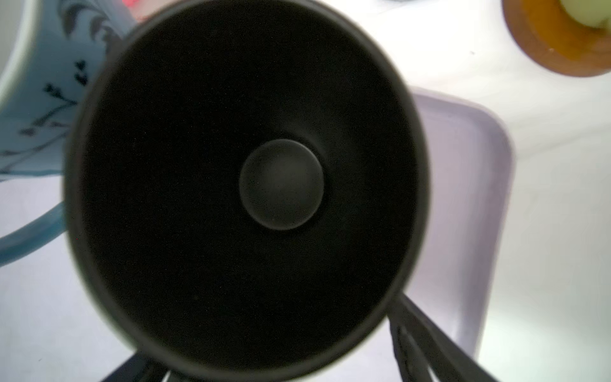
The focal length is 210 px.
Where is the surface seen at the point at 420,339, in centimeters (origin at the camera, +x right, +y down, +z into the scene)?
(4.0, 4.8, 6.9)

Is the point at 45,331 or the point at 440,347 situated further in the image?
the point at 45,331

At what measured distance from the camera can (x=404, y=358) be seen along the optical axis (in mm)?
81

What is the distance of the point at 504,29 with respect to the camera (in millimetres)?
153

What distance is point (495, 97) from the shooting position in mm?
152

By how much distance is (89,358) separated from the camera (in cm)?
15.3

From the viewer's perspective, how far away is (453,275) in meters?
0.147

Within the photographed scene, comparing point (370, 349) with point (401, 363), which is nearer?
point (401, 363)

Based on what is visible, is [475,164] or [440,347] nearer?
[440,347]

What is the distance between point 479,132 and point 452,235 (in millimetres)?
68

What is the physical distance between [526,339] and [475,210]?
9.1 centimetres

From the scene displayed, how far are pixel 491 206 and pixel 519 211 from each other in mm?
25

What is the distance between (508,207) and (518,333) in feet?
0.269

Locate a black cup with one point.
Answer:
(247,185)

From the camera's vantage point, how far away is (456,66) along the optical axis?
0.153 meters

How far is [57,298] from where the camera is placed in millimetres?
154

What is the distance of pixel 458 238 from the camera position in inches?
5.82

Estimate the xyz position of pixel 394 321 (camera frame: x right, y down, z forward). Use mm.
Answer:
(38, 52, 84)
